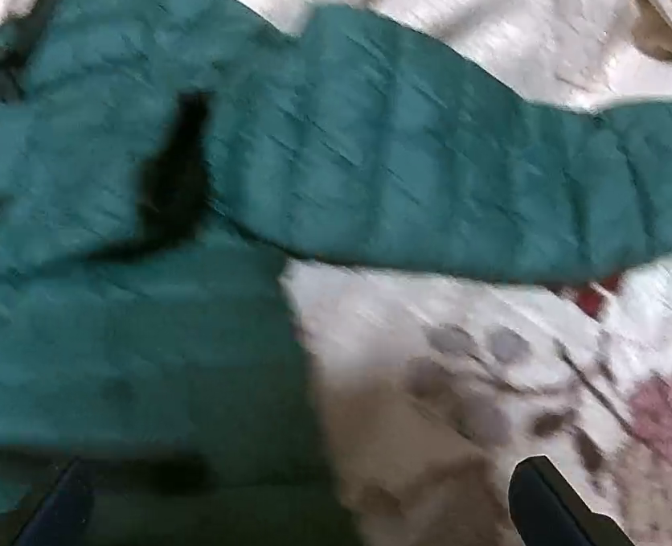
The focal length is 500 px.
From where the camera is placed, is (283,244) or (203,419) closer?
(203,419)

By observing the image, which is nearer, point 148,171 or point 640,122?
point 148,171

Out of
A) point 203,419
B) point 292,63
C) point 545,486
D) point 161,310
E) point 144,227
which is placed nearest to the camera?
point 545,486

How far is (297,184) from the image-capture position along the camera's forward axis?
270 millimetres

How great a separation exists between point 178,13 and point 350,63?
0.136 m

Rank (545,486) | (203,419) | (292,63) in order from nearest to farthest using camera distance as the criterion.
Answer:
(545,486) → (203,419) → (292,63)

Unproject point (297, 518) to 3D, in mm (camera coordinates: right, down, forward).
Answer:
(-12, 83, 153)

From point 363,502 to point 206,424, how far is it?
69 mm

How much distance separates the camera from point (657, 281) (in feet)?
0.894

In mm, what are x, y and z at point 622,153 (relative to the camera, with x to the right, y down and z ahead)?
(207, -89, 307)

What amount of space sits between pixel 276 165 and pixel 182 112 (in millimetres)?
77

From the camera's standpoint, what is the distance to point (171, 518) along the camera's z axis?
0.145m

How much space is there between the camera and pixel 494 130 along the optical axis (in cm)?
31.0

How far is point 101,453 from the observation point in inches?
6.16

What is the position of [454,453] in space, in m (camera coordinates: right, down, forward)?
(0.053, 0.077, 0.201)

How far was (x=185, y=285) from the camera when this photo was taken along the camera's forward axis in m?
0.229

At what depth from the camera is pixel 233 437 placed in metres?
0.171

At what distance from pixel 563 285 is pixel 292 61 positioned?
222 mm

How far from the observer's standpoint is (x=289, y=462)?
6.60 inches

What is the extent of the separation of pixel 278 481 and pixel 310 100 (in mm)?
209

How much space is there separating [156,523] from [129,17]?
0.328 meters

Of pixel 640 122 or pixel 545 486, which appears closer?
pixel 545 486

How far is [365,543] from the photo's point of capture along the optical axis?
151 mm
